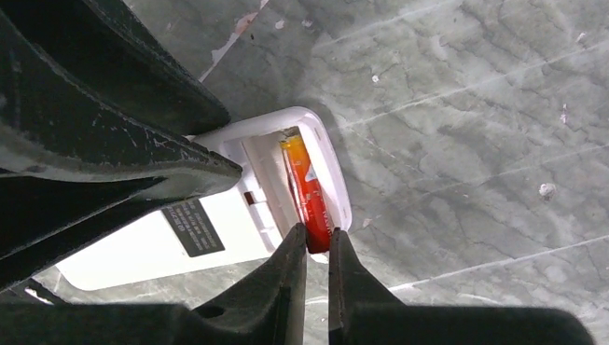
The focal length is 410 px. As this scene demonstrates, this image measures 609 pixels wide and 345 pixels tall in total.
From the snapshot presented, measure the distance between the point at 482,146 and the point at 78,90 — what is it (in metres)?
0.122

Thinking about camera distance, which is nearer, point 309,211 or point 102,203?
point 102,203

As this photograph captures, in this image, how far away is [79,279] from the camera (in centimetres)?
18.8

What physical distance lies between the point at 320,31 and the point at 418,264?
10.2 cm

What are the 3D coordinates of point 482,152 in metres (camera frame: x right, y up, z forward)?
(0.064, 0.007, 0.141)

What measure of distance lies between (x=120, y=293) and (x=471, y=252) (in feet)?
0.577

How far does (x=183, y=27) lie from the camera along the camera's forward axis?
144 millimetres

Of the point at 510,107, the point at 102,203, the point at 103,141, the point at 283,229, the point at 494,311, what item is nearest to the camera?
the point at 494,311

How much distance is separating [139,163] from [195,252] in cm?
8.9

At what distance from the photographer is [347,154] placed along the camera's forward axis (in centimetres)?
15.2

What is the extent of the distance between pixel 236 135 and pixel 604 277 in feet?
0.509

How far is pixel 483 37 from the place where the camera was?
0.124 metres

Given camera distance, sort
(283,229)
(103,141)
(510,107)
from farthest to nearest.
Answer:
(283,229), (510,107), (103,141)

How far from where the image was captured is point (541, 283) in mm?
160

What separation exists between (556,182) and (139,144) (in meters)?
0.137

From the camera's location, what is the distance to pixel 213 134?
14.6 cm

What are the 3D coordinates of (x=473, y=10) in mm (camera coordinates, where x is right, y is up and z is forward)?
(52, 50, 122)

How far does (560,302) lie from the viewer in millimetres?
162

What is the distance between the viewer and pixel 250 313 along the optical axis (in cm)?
7.3

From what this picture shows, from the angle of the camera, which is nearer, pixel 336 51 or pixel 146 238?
pixel 336 51

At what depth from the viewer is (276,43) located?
5.49 inches

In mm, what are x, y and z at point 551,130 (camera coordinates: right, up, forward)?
(84, 15, 132)

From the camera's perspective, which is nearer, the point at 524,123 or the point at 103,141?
the point at 103,141
